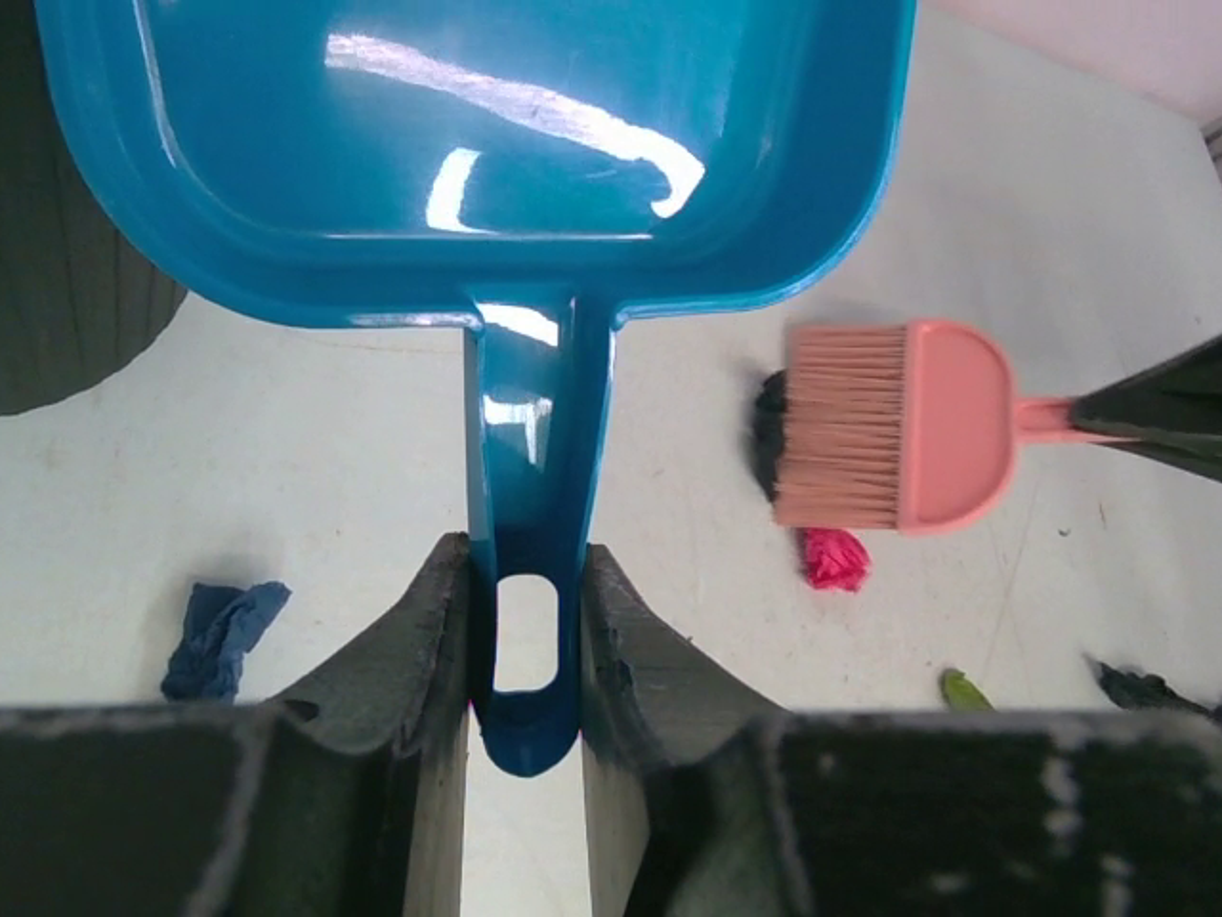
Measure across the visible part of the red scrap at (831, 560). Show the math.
True size ~ 3.6 cm
Edges: (804, 560), (869, 560)
Size in pixels = 869 - 804 = 65 px
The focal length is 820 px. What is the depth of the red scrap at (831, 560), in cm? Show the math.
Distance from the camera = focal length * true size / size in pixels = 820 * 3.6 / 65 = 45.4 cm
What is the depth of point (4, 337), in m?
0.245
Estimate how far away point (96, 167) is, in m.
0.100
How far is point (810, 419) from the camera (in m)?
0.431
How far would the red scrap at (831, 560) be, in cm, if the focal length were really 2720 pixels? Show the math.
Distance from the camera = focal length * true size / size in pixels = 2720 * 3.6 / 65 = 150.6 cm
